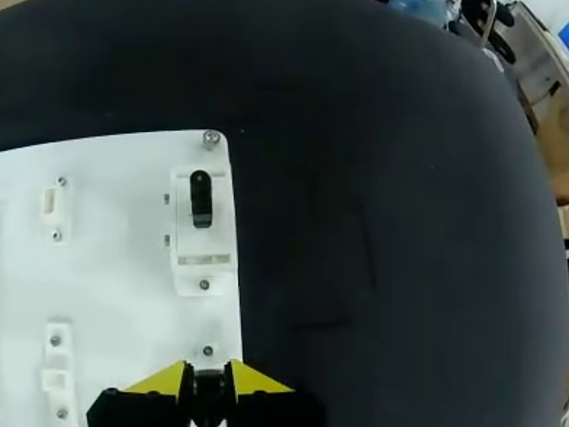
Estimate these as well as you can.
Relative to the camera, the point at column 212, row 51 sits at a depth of 20.1 centimetres.
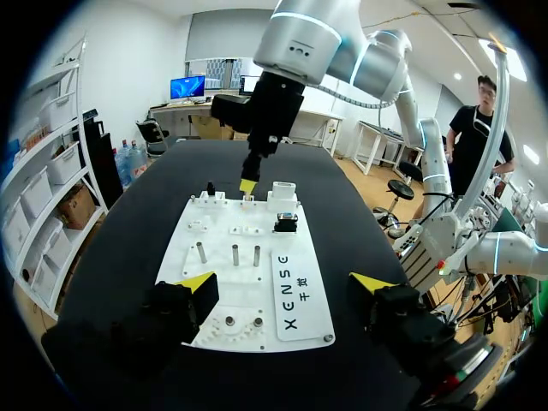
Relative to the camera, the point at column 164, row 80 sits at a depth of 201.7 centimetres.
